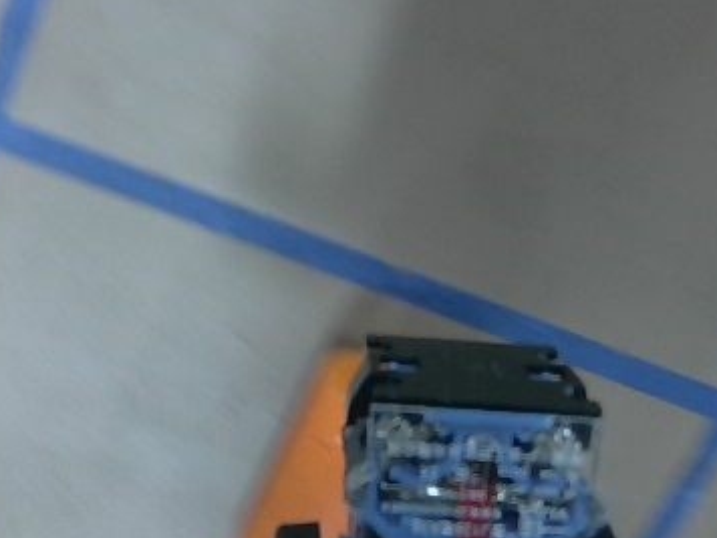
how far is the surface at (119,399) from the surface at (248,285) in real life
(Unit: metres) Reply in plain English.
Around 0.054 m.
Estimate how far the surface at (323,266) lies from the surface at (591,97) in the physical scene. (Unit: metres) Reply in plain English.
About 0.091 m.
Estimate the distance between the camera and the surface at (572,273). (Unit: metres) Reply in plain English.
That's 0.279 m.
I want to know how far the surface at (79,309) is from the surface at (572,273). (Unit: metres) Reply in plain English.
That's roughly 0.147 m.
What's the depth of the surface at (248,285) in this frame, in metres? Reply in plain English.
Approximately 0.276 m.
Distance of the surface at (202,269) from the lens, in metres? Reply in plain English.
Maybe 0.274 m.
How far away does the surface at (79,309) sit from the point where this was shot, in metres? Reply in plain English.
That's 0.276 m.
